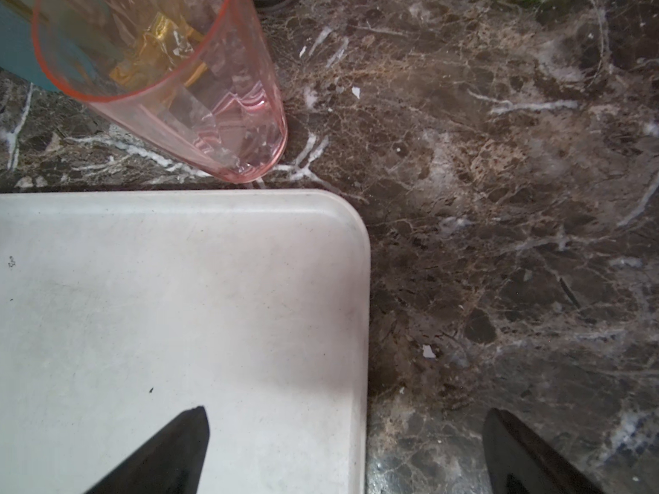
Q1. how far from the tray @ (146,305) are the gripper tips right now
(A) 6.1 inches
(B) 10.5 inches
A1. A

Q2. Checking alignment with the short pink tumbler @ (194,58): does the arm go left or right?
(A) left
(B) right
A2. A

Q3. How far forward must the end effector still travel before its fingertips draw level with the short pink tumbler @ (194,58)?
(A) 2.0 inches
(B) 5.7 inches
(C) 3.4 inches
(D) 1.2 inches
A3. A

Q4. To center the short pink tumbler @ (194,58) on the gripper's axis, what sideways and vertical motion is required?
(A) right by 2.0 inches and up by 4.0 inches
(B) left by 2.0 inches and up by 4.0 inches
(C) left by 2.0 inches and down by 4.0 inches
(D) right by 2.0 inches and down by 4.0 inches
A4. B

